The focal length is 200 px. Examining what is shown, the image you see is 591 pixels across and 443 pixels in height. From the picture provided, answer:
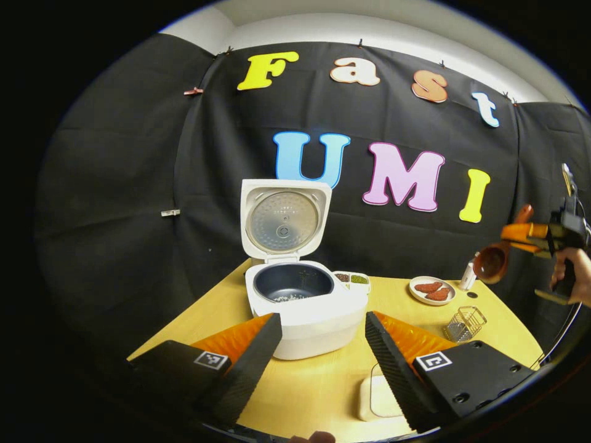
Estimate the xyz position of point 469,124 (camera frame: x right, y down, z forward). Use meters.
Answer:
(0.813, -0.556, 0.553)

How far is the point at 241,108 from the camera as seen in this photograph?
0.75 meters

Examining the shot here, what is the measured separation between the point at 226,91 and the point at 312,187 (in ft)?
2.61

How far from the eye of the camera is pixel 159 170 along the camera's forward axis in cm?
72.2

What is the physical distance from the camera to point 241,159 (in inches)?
31.71

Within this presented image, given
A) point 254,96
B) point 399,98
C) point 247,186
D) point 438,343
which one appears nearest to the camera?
point 438,343

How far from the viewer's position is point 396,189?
0.73 metres

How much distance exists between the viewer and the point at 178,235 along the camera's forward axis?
887 mm

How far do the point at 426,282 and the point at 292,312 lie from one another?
674mm

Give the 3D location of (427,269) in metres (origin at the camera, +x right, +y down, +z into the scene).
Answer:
(0.623, 0.265, 0.760)

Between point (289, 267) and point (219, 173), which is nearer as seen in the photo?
point (289, 267)

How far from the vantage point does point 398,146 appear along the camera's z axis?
2.243 feet

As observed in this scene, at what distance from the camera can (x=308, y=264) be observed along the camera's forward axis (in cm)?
56.1

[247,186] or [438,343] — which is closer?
[438,343]

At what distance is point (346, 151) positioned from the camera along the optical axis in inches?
28.91

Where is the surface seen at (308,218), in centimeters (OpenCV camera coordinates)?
(3.6, -0.9, 54.6)

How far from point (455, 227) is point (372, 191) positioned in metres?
0.47

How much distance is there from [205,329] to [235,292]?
22.0 cm

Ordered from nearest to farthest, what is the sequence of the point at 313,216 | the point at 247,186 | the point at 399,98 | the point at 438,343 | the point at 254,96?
the point at 438,343 → the point at 247,186 → the point at 313,216 → the point at 399,98 → the point at 254,96

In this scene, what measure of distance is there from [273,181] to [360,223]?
0.47 metres

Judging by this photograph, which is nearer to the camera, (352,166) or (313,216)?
(313,216)

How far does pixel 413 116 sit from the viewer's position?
62.9 centimetres

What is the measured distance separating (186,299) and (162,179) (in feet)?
2.42
